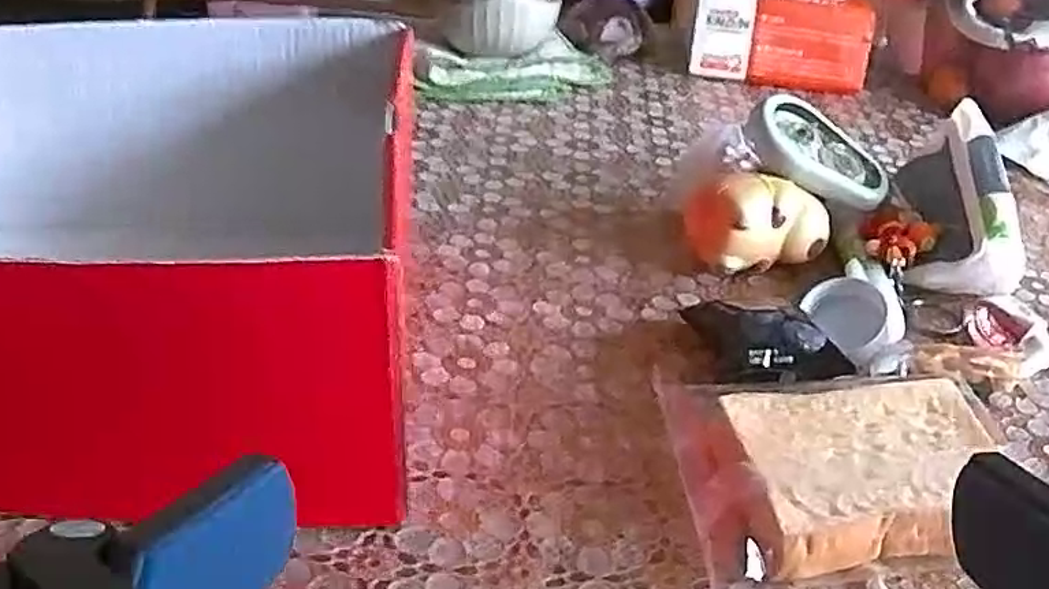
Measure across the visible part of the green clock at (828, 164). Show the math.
Real span ≈ 8.3 cm
Opposite edges: (750, 110), (884, 203)
Apparent span = sqrt((884 - 750)^2 + (203 - 110)^2) = 163 px
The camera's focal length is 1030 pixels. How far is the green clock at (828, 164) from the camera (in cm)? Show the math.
Distance = focal length * real span / apparent span = 1030 * 8.3 / 163 = 52.4 cm
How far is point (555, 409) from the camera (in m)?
0.393
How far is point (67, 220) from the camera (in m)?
0.458
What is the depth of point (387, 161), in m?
0.328
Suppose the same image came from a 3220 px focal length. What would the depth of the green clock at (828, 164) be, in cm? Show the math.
Distance = focal length * real span / apparent span = 3220 * 8.3 / 163 = 164.0 cm
